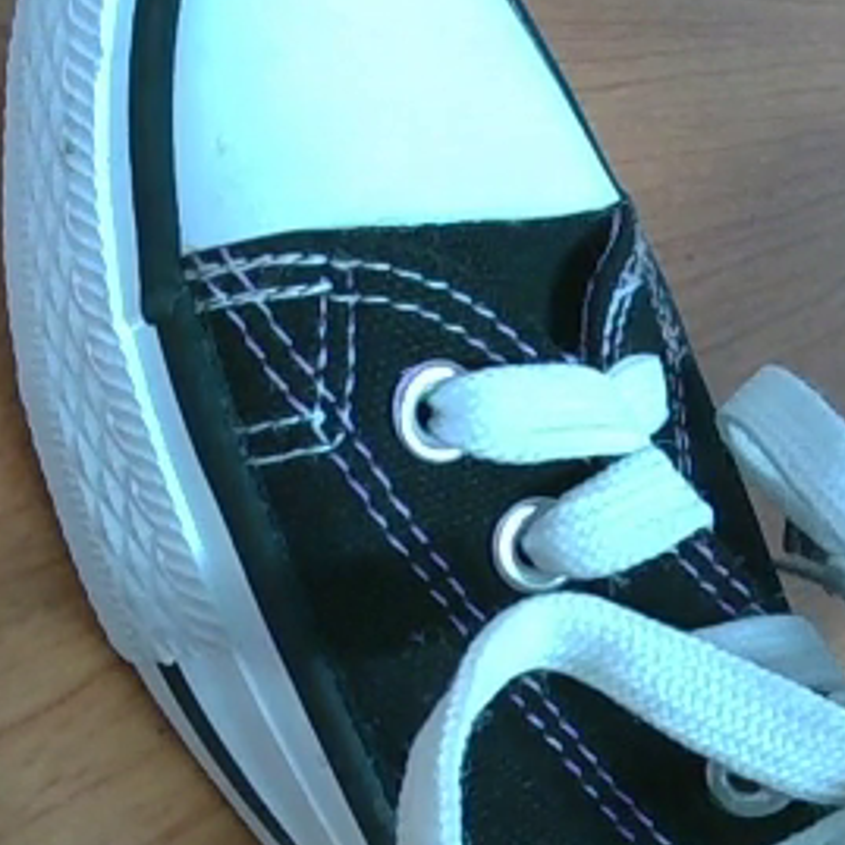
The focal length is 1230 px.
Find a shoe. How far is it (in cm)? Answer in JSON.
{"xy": [384, 444], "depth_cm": 11.5}
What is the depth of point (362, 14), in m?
0.124
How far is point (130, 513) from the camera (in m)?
0.118
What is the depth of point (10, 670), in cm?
12.5
